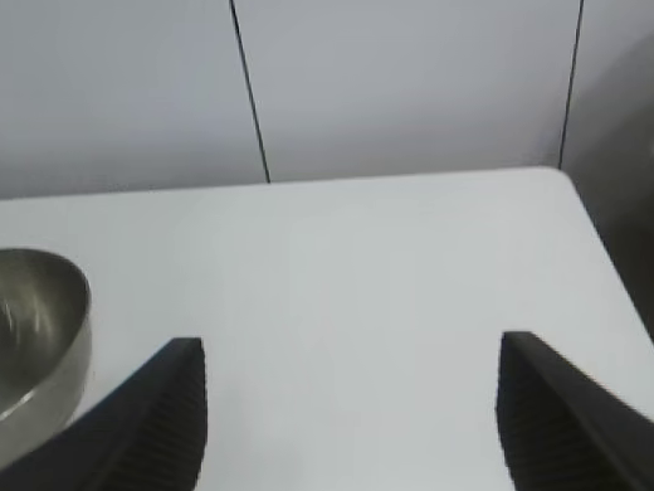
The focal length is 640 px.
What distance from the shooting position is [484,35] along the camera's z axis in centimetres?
57.9

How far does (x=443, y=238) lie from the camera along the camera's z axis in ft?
1.68

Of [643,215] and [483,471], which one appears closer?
[483,471]

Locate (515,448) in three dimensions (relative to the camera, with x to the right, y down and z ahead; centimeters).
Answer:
(3.2, 3.5, 11.3)

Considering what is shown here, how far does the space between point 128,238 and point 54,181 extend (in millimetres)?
212

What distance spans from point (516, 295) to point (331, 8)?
0.29 meters

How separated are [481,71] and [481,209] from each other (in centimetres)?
15.0

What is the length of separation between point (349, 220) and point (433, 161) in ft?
0.58

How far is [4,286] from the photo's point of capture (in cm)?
44.7

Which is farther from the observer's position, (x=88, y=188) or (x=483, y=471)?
(x=88, y=188)

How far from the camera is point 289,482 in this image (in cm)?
37.6

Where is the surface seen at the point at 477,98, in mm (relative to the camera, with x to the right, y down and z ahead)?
(146, -142, 619)

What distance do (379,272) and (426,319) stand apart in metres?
0.06

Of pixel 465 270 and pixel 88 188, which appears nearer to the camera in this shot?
pixel 465 270

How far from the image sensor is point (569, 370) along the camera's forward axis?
10.2 centimetres

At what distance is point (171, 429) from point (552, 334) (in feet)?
1.26

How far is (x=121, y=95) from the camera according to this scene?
2.024 feet

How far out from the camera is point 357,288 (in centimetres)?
47.7

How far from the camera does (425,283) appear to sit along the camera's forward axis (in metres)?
0.48

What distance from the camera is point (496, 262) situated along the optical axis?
1.612 ft

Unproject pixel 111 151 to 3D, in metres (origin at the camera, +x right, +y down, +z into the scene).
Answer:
(-0.218, -0.095, 0.657)
